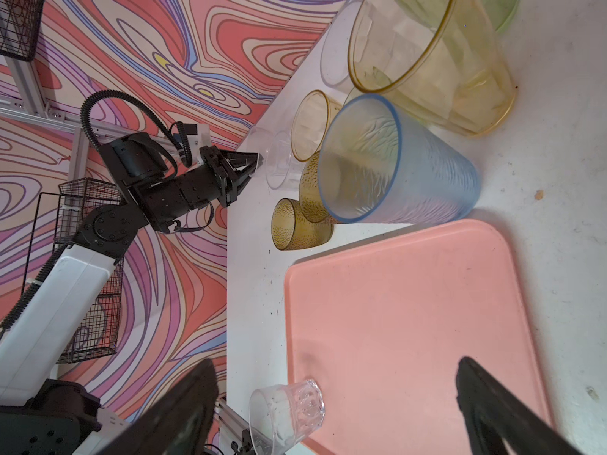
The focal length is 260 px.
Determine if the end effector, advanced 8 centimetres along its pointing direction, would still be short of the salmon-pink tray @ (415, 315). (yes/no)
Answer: yes
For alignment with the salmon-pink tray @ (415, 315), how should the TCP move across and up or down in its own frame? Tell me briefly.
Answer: It's 0.090 metres right and 0.123 metres down.
